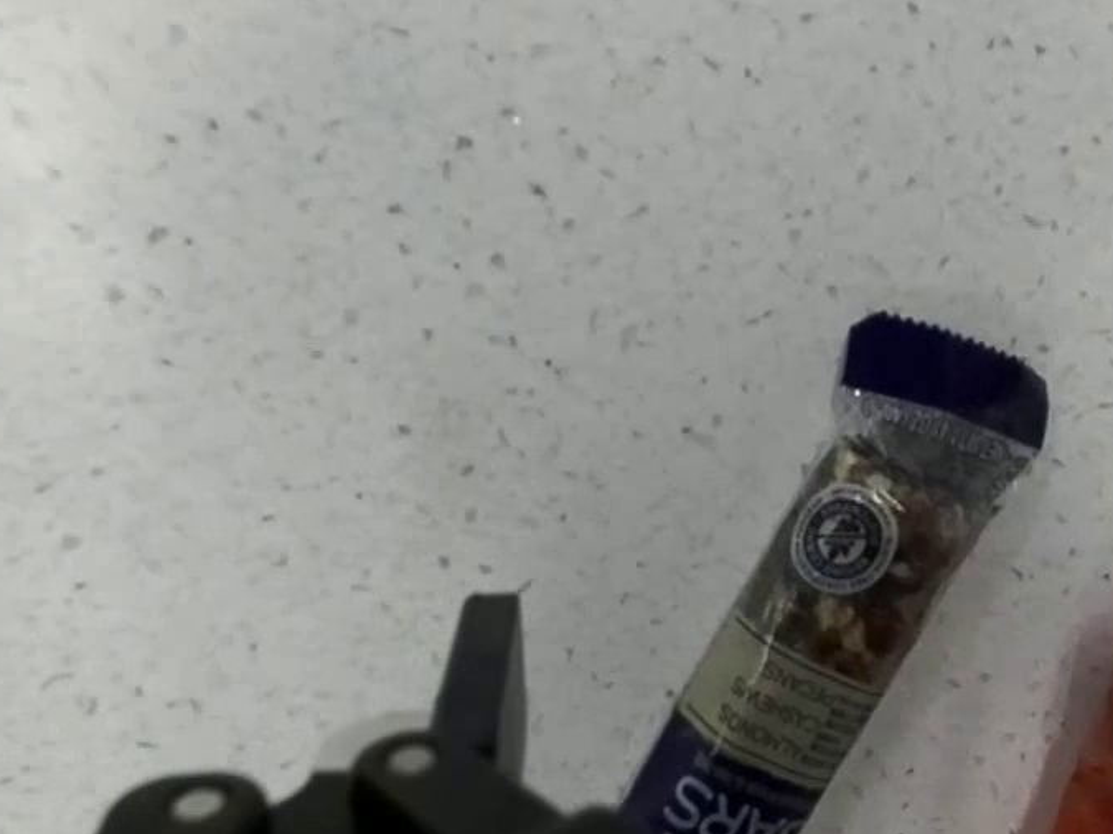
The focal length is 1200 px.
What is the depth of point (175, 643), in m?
0.22
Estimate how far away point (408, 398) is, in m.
0.21
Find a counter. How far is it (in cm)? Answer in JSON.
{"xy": [132, 365], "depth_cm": 20.1}
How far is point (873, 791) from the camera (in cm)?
26.1
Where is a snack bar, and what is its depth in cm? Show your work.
Location: (815, 653)
Edge pixels: (756, 565), (916, 642)
Span in pixels = √((916 − 756)² + (642 − 565)²) = 178 px
Physical span ≈ 3.4 cm
Depth = focal length × physical span ÷ span in pixels = 1200 × 3.4 ÷ 178 = 22.9 cm
